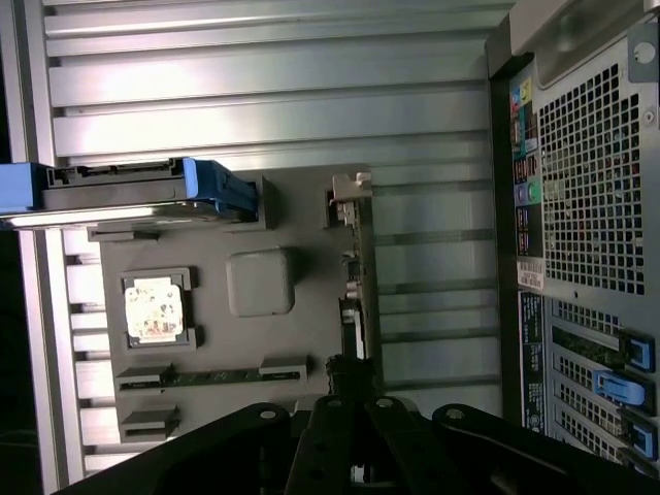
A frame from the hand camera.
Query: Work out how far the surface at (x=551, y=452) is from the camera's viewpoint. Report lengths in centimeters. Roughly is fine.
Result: Roughly 8 cm.
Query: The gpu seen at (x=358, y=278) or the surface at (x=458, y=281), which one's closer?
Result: Going with the gpu seen at (x=358, y=278).
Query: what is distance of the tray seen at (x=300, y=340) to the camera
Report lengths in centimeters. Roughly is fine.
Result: 32 cm, roughly.
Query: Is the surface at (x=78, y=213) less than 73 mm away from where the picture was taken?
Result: no
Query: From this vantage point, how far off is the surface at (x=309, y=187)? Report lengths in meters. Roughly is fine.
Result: Maybe 0.32 m.
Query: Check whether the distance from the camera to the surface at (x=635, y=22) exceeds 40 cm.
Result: no
